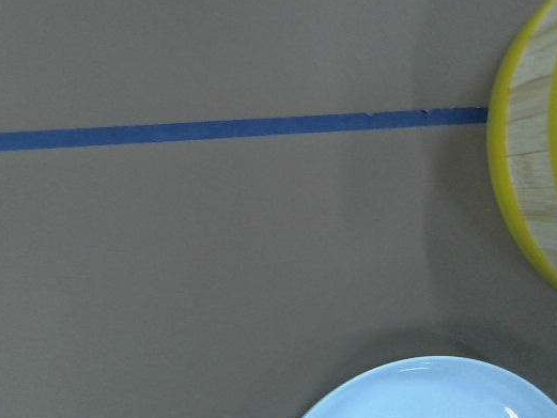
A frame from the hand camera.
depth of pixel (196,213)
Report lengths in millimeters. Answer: The camera is 271 mm from pixel (196,213).
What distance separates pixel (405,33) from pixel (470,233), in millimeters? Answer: Close to 119 mm.
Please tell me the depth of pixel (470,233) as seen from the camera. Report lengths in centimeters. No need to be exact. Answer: About 29 cm.
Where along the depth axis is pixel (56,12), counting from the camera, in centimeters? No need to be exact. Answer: I'd say 26 cm.
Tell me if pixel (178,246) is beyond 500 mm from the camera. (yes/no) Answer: No
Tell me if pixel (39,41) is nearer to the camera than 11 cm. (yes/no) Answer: No
